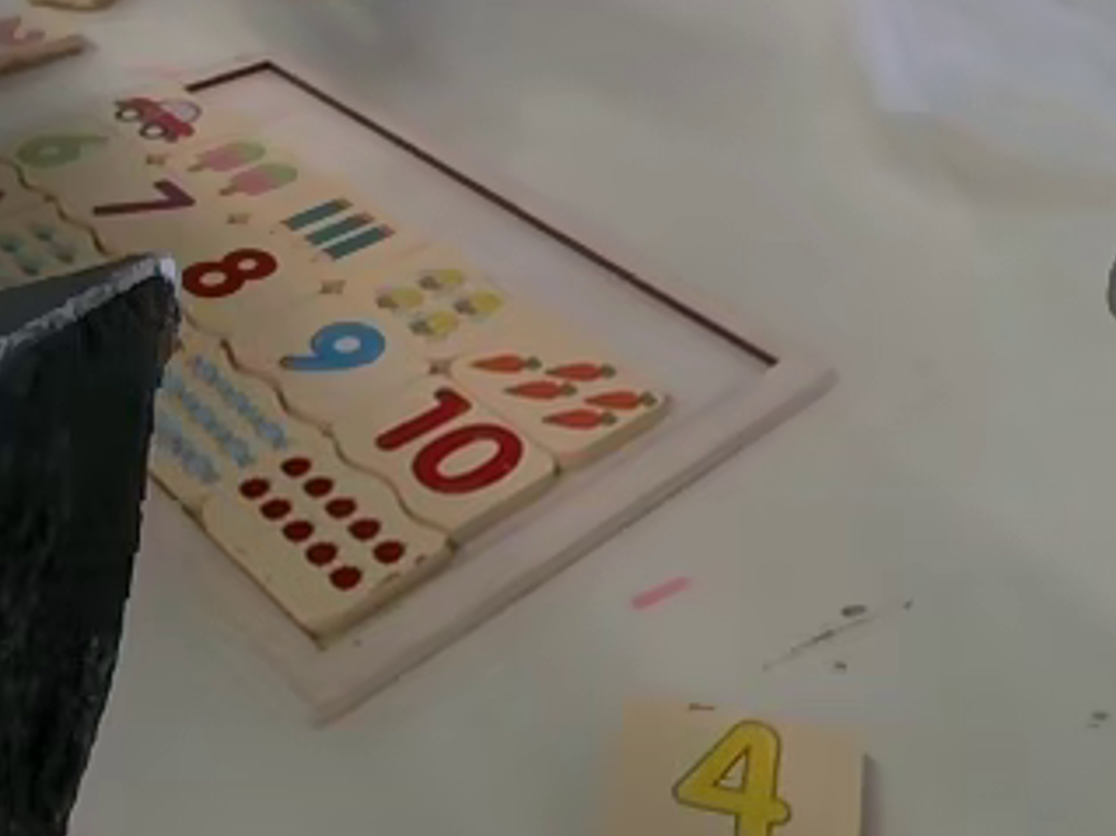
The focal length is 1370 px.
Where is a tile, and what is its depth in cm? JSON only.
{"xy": [739, 799], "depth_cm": 18.7}
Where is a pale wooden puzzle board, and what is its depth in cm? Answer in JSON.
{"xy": [732, 379], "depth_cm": 27.3}
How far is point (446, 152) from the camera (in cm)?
34.9
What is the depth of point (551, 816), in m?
0.19
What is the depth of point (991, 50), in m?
0.36
